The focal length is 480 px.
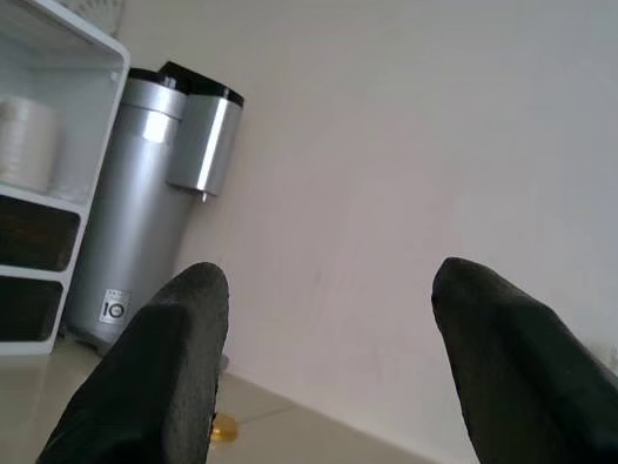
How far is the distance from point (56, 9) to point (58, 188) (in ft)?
0.67

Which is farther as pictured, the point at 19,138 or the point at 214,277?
the point at 19,138

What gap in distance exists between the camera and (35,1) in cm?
50.8

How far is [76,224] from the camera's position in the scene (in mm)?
576

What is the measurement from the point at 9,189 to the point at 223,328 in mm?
519

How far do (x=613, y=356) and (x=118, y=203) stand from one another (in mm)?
616

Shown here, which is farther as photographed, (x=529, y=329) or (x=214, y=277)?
(x=214, y=277)

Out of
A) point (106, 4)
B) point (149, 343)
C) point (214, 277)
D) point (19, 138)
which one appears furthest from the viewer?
point (106, 4)

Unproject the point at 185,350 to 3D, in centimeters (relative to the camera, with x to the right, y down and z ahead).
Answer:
(-1.7, 1.6, 6.5)

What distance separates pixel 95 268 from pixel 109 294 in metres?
0.04

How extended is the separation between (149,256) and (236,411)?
0.829 feet

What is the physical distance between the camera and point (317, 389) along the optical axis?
26.08 inches

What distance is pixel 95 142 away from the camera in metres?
0.59

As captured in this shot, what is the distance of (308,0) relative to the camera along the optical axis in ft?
2.72

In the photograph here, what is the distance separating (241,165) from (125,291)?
0.934ft

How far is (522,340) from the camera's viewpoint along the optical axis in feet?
0.22

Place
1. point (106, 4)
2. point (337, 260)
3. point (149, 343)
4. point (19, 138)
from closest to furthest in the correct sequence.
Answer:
point (149, 343), point (19, 138), point (337, 260), point (106, 4)

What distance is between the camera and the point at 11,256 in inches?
20.48

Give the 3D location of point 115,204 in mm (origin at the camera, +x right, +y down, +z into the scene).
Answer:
(-265, -37, 647)

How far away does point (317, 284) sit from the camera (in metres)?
0.70

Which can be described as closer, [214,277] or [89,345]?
[214,277]

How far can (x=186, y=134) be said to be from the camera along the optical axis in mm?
682

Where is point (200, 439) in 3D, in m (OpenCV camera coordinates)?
(-0.017, 0.032, 0.072)
